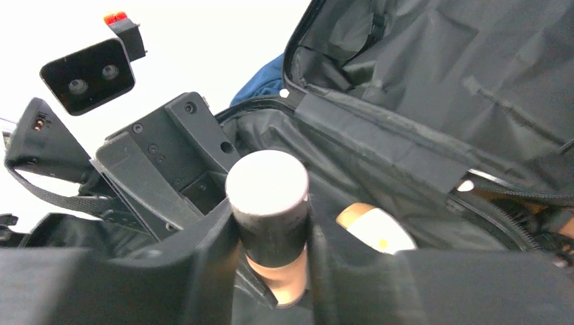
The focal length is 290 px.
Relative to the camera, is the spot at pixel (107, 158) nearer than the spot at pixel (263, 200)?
nope

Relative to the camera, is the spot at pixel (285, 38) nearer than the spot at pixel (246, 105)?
nope

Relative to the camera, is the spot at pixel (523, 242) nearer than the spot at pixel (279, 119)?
yep

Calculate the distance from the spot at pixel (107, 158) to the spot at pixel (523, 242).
27.6 centimetres

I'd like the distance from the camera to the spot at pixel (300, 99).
40.8 centimetres

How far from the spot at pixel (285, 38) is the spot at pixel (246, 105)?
19.5 centimetres

